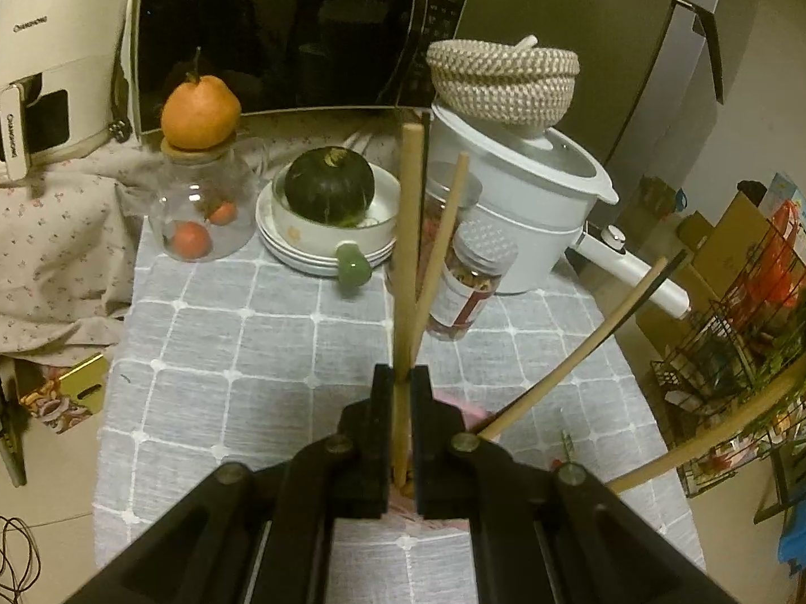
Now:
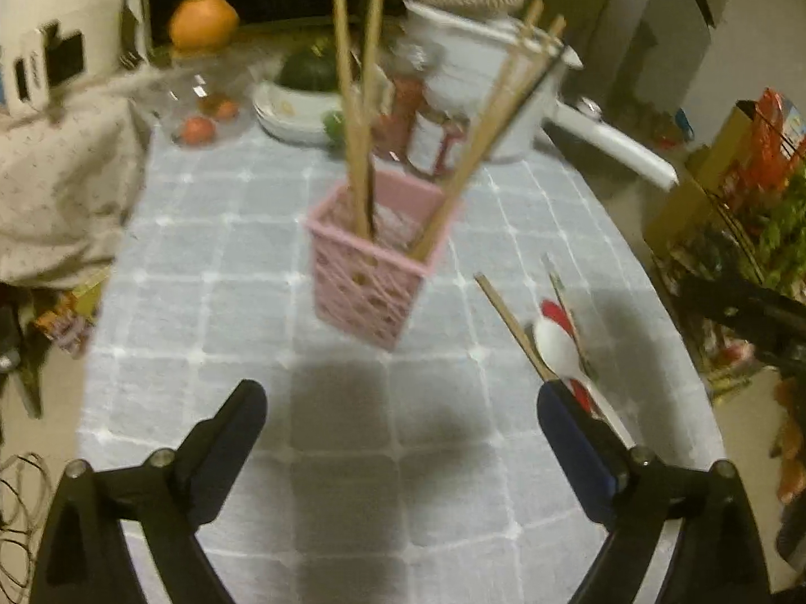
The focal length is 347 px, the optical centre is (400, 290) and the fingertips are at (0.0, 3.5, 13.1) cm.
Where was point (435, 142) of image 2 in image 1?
[460, 298]
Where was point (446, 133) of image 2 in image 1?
[473, 291]
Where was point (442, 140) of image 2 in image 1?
[468, 297]
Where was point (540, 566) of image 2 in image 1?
out of view
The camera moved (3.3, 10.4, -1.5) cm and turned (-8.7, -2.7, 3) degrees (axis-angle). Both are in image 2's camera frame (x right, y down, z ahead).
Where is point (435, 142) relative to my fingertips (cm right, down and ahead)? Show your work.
In image 1: (460, 298)
Lens distortion: too large to triangulate
Estimated depth ≈ 31.7 cm
Right of the camera ≈ 3.5 cm
Down from the camera ≈ -14.5 cm
From the fingertips = (right, down, depth) − fingertips = (3.5, -14.5, 31.7) − (0.0, 3.5, 13.1) = (3.5, -18.0, 18.6) cm
If I closed now, would that point be between the fingertips? no
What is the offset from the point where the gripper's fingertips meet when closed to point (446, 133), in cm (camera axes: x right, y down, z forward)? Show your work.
In image 1: (473, 291)
Lens distortion: too large to triangulate
Estimated depth ≈ 30.7 cm
Right of the camera ≈ 4.4 cm
Down from the camera ≈ -15.1 cm
From the fingertips = (right, down, depth) − fingertips = (4.4, -15.1, 30.7) − (0.0, 3.5, 13.1) = (4.4, -18.6, 17.6) cm
If I closed now, would that point be between the fingertips? no
